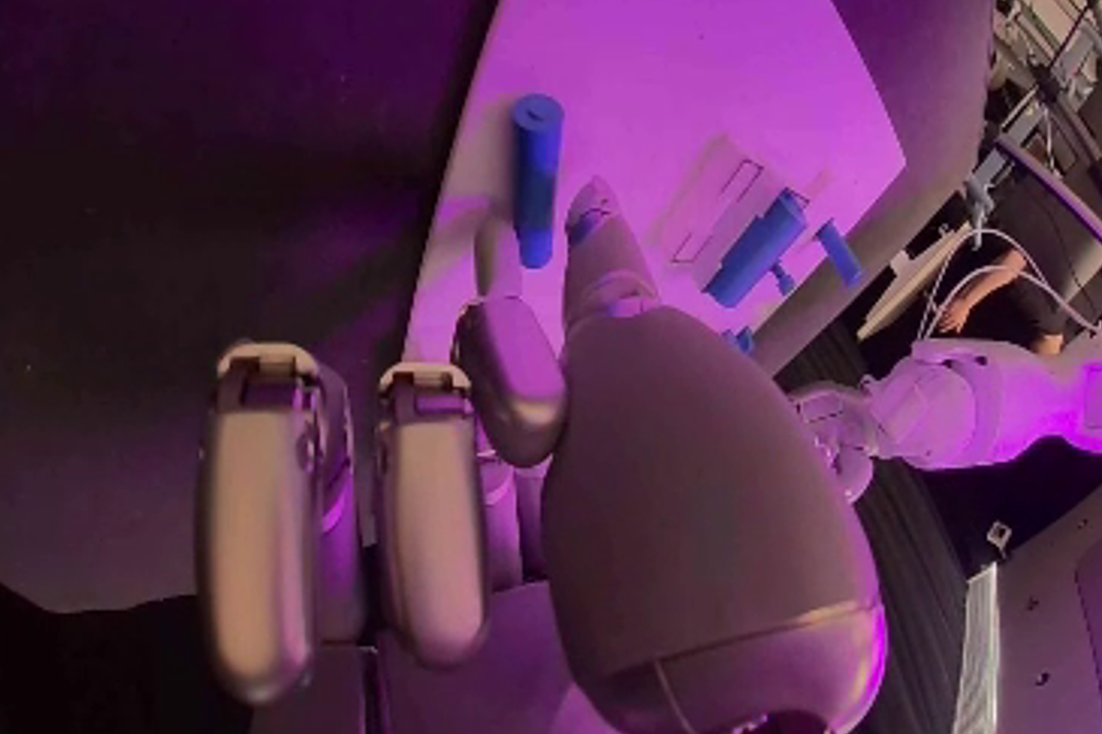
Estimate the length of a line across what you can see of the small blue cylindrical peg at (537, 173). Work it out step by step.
True size ≈ 5.0 cm
Edges: (537, 95), (537, 267)
Apparent size = 267 − 95 = 172 px
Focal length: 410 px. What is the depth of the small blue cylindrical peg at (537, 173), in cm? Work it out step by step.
Distance = focal length × true size / apparent size = 410 × 5.0 / 172 = 11.9 cm
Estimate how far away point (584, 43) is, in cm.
10.5
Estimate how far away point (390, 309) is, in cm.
15.1
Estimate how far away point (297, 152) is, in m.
0.090
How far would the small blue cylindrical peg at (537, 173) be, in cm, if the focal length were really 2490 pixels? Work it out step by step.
Distance = focal length × true size / apparent size = 2490 × 5.0 / 172 = 72.4 cm
